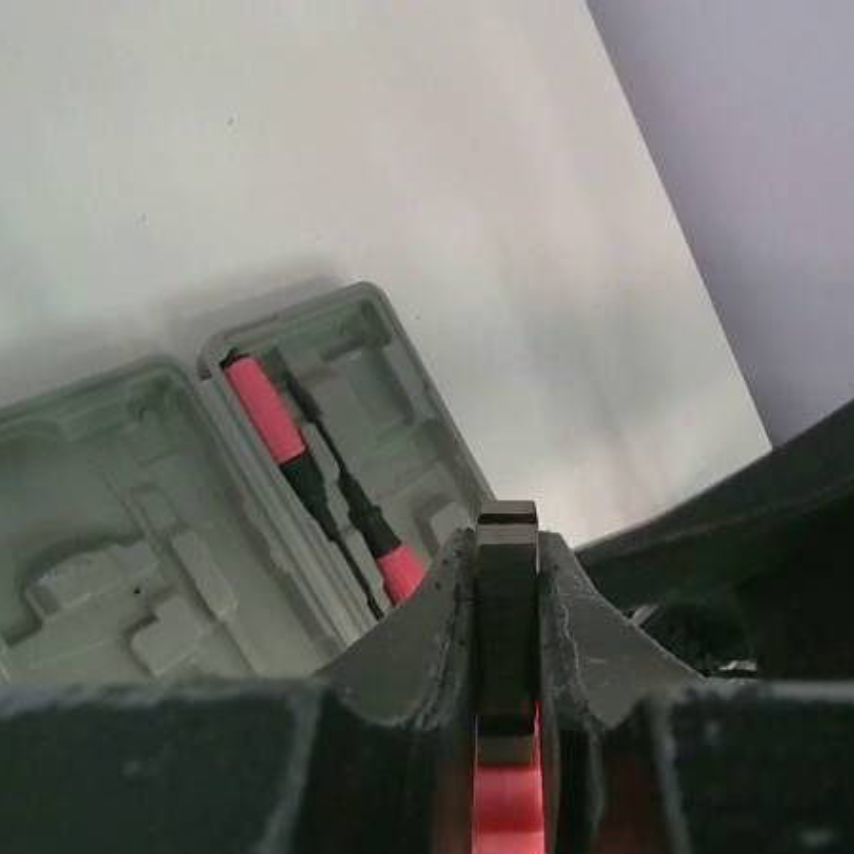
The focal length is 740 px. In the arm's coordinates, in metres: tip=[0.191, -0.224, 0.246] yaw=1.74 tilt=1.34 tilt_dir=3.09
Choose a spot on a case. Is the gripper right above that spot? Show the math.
Case: at (109, 524)
Going straight down, the gripper lands at: (140, 652)
Gap right in the image ≈ -0.020 m
Gap up in the image ≈ 0.051 m
Image right, in the arm's axes = (cos(yaw), sin(yaw)) = (cos(1.74), sin(1.74)) = (-0.168, 0.986)
Image up, in the arm's axes = (-sin(yaw), cos(yaw)) = (-0.986, -0.168)
Move = gap right × image right + gap up × image up = -0.020 × (-0.168, 0.986) + 0.051 × (-0.986, -0.168) = (-0.047, -0.028) m
Goal = tip + move = (0.191, -0.224) + (-0.047, -0.028) = (0.144, -0.252) m
Distance to move = √((-0.047)² + (-0.028)²) = 0.055 m
Lined up (within 0.02 m)? 0.055 ≥ 0.02, so no
